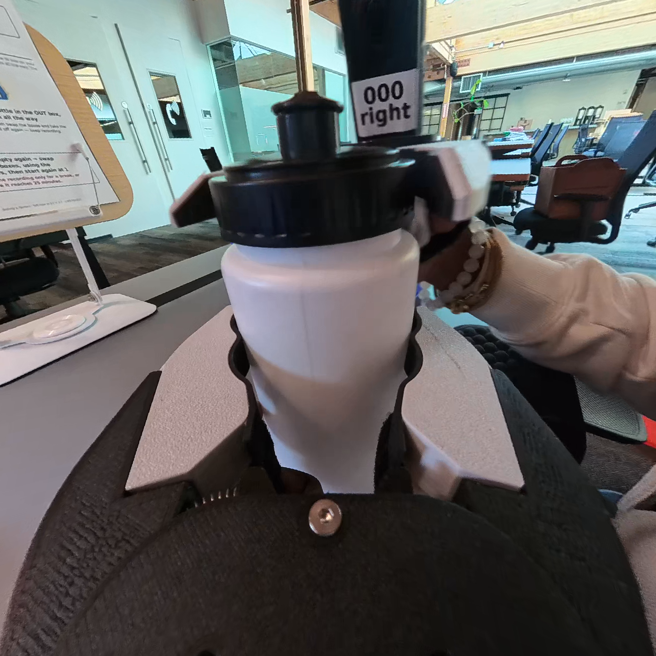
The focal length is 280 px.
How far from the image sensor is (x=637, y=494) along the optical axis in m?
0.20

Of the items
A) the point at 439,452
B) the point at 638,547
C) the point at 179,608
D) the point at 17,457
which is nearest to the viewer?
the point at 179,608

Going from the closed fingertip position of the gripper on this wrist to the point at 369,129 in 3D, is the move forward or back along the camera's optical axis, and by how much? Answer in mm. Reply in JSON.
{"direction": "forward", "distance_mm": 42}

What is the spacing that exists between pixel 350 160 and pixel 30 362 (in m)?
0.49

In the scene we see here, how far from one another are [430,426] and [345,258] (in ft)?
0.16

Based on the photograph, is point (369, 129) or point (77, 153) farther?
point (77, 153)

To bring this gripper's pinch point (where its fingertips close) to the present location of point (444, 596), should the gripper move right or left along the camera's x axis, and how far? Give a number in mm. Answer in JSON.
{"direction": "right", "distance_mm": 18}

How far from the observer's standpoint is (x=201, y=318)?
43.7 centimetres

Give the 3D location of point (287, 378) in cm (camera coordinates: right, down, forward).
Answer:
(-1.4, 1.7, 9.4)

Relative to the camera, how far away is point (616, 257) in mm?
2333

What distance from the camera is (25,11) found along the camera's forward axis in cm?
286.3

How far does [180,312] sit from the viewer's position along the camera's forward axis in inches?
18.02

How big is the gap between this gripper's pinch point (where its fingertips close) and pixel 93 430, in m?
0.28

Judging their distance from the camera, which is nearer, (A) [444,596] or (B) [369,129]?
(A) [444,596]

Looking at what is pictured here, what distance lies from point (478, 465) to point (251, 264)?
0.08m

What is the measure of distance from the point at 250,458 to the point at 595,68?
27.147ft

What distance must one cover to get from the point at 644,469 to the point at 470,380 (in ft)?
4.53

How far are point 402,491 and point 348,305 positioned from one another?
46mm

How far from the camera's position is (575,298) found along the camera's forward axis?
236mm

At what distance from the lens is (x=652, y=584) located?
0.15 meters

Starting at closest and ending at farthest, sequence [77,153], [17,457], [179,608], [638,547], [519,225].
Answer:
[179,608], [638,547], [17,457], [77,153], [519,225]

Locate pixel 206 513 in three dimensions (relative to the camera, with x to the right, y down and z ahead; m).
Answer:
(-0.022, 0.034, 0.050)

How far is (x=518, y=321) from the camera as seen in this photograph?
245 mm

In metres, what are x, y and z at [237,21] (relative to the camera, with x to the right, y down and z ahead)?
(-1.368, -4.636, 4.166)

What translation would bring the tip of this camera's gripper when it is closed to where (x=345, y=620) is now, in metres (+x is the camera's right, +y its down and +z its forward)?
(0.003, 0.051, -0.105)

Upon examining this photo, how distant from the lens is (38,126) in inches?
13.85

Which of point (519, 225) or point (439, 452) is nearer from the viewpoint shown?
point (439, 452)
